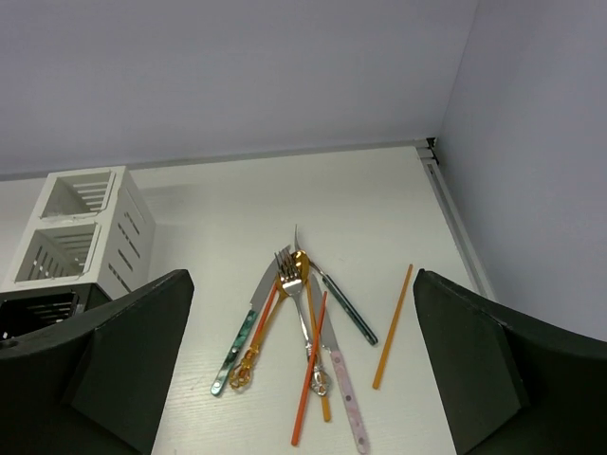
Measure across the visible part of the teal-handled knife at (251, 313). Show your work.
Physical size ≈ 19.7 cm
Opposite edges: (214, 396), (275, 262)
Size in the image = √((275 - 214)² + (396 - 262)²) = 147 px
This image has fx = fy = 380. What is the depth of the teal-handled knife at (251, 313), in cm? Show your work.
Depth = focal length × physical size / size in the image = 380 × 19.7 / 147 = 50.9 cm
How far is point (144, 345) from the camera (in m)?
0.107
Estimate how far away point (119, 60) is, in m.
0.572
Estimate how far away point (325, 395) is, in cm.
43.8
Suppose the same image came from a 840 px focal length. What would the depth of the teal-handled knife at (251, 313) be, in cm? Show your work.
Depth = focal length × physical size / size in the image = 840 × 19.7 / 147 = 112.6 cm
